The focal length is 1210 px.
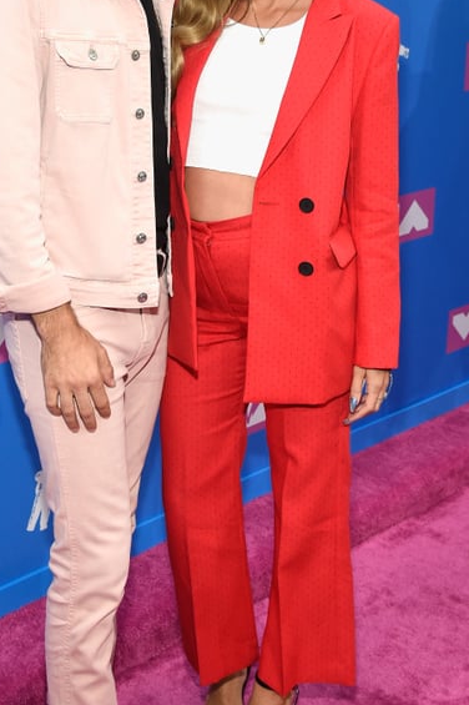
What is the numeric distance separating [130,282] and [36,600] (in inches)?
45.7

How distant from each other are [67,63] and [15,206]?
0.77 ft

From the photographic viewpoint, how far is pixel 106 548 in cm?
192

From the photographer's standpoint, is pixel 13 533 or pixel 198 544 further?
pixel 13 533

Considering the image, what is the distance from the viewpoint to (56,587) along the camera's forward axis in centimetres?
194

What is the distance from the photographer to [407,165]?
344 cm

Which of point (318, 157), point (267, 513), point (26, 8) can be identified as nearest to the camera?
point (26, 8)

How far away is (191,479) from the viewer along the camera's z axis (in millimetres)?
2210

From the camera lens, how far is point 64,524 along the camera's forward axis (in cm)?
189

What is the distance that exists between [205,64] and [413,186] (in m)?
1.57

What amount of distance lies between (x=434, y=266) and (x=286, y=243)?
5.65 ft

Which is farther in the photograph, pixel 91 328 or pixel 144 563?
pixel 144 563

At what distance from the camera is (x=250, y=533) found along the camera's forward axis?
10.0ft

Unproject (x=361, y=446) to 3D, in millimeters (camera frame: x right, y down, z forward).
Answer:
(367, 270, 3567)

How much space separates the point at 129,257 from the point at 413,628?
1.36 meters

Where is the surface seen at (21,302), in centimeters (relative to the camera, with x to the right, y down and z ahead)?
(-30, -7, 171)

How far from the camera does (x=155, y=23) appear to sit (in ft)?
6.27

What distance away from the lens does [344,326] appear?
2103 millimetres

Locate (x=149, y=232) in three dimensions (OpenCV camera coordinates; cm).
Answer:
(-13, -19, 187)

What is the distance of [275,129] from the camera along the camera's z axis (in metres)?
1.96

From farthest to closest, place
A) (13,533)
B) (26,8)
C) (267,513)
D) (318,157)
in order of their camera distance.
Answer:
(267,513)
(13,533)
(318,157)
(26,8)

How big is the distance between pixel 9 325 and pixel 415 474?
1.76 meters

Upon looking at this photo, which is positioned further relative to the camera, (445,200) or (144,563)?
(445,200)
